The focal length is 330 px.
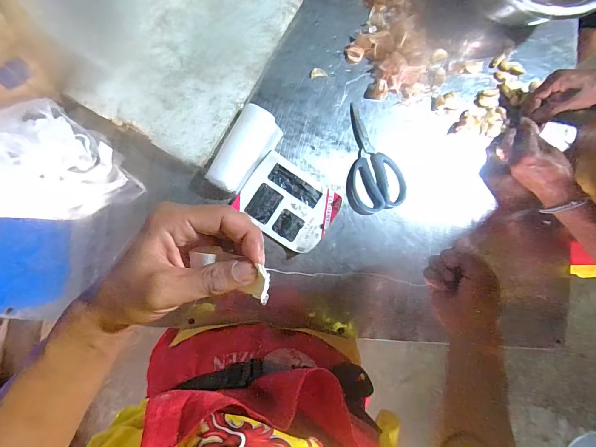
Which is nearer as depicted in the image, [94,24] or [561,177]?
[94,24]

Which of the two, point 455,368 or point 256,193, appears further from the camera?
point 256,193

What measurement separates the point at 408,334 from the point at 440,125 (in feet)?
1.219

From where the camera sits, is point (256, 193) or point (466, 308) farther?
point (256, 193)

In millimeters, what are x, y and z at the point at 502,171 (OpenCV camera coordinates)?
(367, -94, 590)

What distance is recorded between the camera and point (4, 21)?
1.249 ft

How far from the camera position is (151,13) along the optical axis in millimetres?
454

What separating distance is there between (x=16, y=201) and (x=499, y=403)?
69.0 centimetres

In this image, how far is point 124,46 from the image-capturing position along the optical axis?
492mm

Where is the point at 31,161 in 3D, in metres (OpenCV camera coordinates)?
(-0.382, -0.089, 0.471)

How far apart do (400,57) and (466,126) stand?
17.1 centimetres

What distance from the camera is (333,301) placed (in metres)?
0.575

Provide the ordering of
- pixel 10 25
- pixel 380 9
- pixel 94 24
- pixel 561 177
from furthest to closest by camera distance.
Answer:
1. pixel 380 9
2. pixel 561 177
3. pixel 94 24
4. pixel 10 25

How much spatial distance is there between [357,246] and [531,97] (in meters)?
0.396

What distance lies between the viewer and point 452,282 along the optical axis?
1.395 ft

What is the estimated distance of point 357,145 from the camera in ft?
1.850

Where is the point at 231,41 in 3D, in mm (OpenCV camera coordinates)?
(-110, -299, 540)

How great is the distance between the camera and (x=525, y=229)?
0.613 metres

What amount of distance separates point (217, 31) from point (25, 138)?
32.7 centimetres

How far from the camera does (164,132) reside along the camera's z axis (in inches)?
20.17

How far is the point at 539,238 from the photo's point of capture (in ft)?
1.970

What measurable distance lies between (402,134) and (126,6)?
0.455 metres

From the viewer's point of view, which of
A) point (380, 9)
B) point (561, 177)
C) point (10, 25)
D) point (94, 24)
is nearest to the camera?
point (10, 25)
